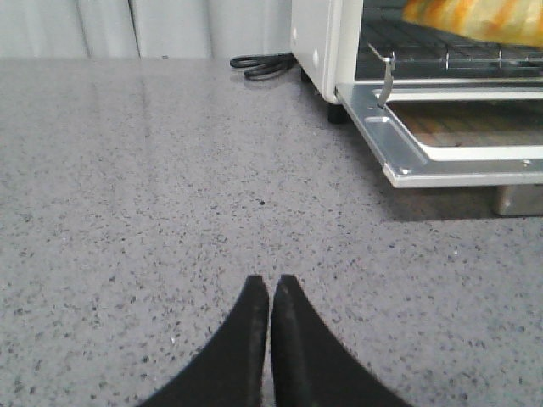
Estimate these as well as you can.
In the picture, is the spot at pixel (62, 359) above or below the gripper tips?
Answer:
Below
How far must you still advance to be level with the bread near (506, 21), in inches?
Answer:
9.9 in
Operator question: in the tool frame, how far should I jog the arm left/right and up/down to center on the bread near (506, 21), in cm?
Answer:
Right by 18.5 cm; up by 7.7 cm
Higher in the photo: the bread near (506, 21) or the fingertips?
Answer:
The bread near (506, 21)
